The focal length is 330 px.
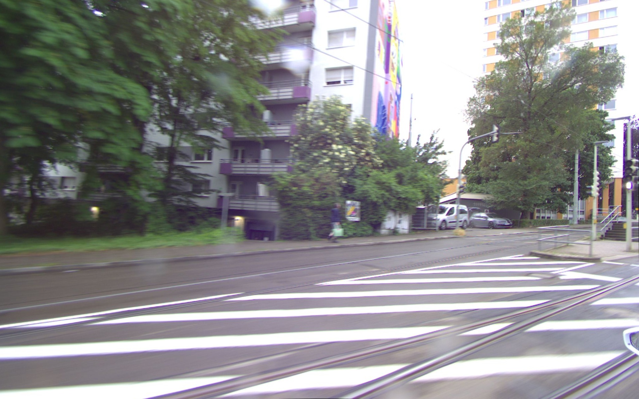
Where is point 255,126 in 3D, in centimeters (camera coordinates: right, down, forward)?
(-382, -417, 1891)

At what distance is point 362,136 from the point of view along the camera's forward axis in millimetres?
19577

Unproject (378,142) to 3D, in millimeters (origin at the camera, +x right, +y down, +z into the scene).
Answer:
(3497, -3526, 20075)

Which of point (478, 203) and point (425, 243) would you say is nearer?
point (425, 243)

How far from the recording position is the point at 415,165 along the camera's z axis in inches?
793

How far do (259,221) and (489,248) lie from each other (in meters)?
17.3

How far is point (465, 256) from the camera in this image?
10.2 metres

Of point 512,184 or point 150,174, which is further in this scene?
point 512,184

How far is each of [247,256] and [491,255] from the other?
7730 millimetres

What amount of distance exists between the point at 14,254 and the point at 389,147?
699 inches

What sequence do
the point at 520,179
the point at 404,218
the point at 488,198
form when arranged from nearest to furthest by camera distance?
1. the point at 404,218
2. the point at 520,179
3. the point at 488,198

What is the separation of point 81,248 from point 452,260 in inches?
453

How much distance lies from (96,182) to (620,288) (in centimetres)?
1688

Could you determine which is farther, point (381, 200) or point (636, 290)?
point (381, 200)

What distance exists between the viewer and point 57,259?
28.9 feet

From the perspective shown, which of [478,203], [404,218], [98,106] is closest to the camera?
[98,106]

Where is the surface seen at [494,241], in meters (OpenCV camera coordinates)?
(7.60, 1.70, 14.46)

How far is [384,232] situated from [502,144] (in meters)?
19.1

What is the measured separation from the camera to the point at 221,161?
25.9 metres

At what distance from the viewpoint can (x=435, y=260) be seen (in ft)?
31.0

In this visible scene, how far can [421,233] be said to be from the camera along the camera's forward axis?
17952 millimetres

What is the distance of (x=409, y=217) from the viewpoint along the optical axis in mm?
20062

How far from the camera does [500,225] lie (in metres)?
26.1
